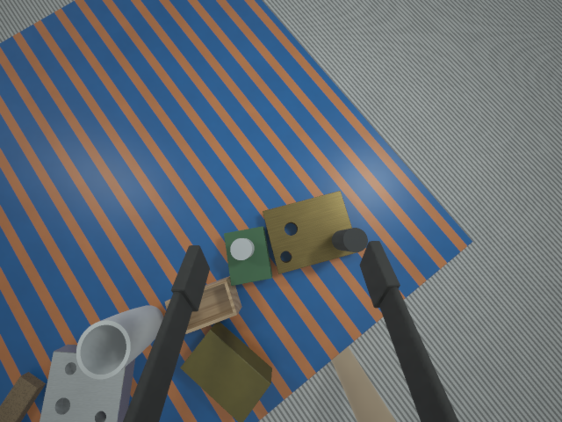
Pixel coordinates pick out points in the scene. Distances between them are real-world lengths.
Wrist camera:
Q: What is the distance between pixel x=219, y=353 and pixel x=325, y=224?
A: approx. 21 centimetres
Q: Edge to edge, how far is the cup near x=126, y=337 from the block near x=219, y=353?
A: approx. 5 centimetres
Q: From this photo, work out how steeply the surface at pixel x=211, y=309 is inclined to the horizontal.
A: approx. 0 degrees
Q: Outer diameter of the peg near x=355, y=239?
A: approx. 3 centimetres
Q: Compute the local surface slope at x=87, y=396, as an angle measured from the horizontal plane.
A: approx. 0 degrees
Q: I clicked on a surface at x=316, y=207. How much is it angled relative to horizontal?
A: approx. 0 degrees
